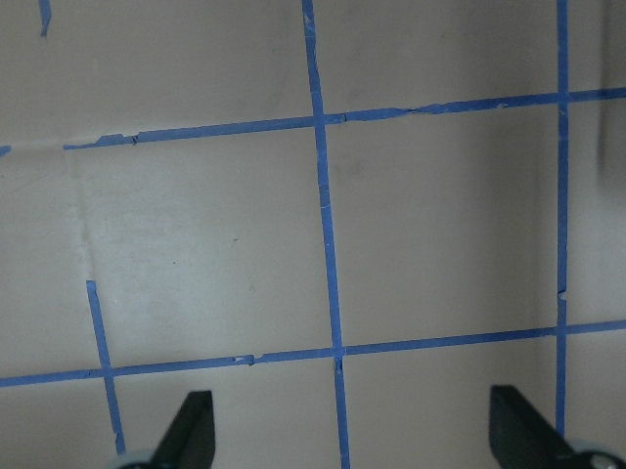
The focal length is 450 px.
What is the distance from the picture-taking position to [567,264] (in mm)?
472

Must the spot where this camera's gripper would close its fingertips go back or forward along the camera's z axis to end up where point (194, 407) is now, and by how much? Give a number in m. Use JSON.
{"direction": "back", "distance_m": 0.028}

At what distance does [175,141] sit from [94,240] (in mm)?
132

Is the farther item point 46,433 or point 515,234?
point 46,433

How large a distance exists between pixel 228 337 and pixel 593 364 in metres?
0.40

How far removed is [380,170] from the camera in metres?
0.45

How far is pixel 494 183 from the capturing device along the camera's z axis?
45.6cm

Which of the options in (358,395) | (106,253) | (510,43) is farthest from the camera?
(358,395)

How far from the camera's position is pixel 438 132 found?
17.60 inches

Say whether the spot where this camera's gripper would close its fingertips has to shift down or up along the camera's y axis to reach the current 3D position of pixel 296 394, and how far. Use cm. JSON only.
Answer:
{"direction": "down", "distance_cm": 11.6}

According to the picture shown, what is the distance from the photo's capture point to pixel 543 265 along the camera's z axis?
0.47 metres

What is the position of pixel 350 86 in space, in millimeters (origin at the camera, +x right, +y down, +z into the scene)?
(34, -143, 438)

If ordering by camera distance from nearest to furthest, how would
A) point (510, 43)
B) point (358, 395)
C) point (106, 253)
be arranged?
1. point (510, 43)
2. point (106, 253)
3. point (358, 395)

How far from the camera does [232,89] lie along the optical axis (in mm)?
438

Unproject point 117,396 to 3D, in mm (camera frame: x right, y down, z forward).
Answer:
(-213, 175, 491)

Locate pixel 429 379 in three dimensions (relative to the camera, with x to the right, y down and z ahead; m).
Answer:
(0.124, 0.157, 0.493)

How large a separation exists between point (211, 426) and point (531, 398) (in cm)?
46.1

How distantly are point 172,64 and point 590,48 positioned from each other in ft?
1.31

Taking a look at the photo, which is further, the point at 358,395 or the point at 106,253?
the point at 358,395

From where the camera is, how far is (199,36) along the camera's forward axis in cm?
42.9

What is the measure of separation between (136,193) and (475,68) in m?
0.35

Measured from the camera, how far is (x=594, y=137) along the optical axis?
450 mm

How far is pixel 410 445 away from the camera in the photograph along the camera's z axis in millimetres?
507

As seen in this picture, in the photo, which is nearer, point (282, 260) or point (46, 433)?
point (282, 260)

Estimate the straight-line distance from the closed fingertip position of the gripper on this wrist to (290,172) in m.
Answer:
0.32

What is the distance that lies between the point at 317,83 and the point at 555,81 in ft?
0.76

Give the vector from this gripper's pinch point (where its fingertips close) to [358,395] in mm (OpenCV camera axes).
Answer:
(35, 117, 335)
